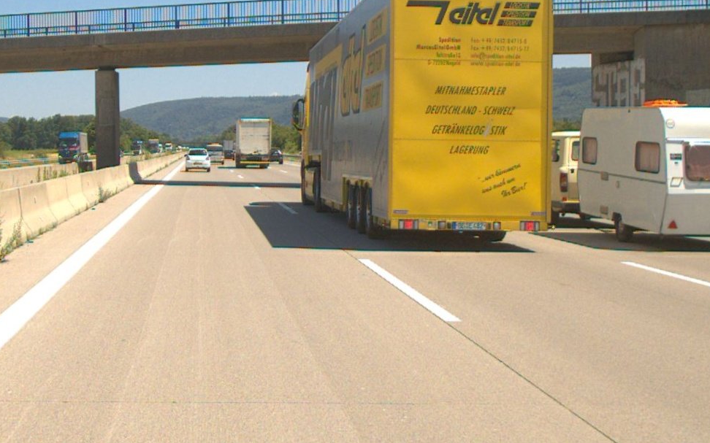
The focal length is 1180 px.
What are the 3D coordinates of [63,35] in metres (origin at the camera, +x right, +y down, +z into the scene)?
(-12.77, -7.75, 50.46)

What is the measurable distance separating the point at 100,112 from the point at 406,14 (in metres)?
37.2

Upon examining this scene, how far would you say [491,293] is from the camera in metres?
12.9

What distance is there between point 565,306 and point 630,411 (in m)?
4.63

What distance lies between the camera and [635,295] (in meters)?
13.1

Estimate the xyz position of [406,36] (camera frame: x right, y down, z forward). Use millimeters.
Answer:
(740, -2548, 17074)

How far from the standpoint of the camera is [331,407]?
23.2 feet

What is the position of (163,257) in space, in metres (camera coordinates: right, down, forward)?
(-2.67, 0.48, 16.42)

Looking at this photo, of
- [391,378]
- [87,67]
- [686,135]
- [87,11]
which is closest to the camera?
[391,378]

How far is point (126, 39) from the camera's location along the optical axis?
49.8 m

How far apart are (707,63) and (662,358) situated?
125 ft

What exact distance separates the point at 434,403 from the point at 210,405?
53.8 inches

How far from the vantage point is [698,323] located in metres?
10.9

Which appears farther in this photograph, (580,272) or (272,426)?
(580,272)

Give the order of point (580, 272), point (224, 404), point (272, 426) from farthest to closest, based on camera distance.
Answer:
point (580, 272), point (224, 404), point (272, 426)

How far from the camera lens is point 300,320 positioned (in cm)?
1054

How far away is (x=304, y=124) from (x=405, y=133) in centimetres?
1606

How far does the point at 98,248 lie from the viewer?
17.7 m

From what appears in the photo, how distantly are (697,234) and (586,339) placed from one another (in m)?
9.24

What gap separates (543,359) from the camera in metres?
8.97

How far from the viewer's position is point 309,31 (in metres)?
48.0

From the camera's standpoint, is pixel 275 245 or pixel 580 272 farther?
pixel 275 245

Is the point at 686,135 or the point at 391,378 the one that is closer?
the point at 391,378
